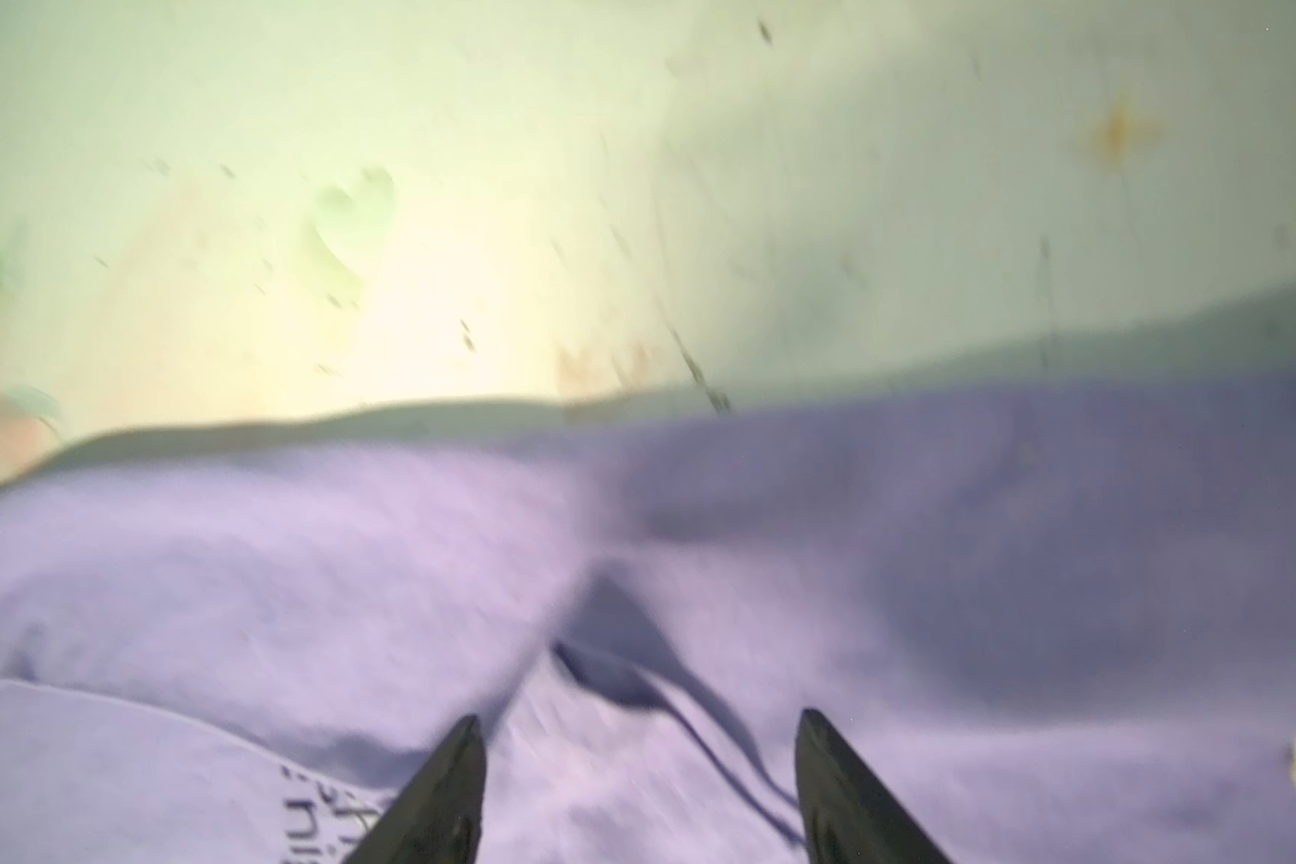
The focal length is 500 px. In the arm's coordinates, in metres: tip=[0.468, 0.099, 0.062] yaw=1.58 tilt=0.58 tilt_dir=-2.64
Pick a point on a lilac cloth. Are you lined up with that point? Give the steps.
Lilac cloth: pixel (1029, 578)
Going straight down, the gripper lands at: (674, 657)
Error right in the picture: about 0.082 m
Error up in the picture: about 0.024 m
Picture right, in the arm's axes = (cos(yaw), sin(yaw)) = (cos(1.58), sin(1.58)) = (-0.009, 1.000)
Picture up, in the arm's axes = (-sin(yaw), cos(yaw)) = (-1.000, -0.009)
Move = error right * picture right + error up * picture up = 0.082 * (-0.009, 1.000) + 0.024 * (-1.000, -0.009) = (-0.025, 0.082) m
Goal = tip + move = (0.468, 0.099) + (-0.025, 0.082) = (0.443, 0.181) m
Distance to move = sqrt((-0.025)^2 + 0.082^2) = 0.086 m
Lined up (within 0.02 m)? 0.086 >= 0.02, so no
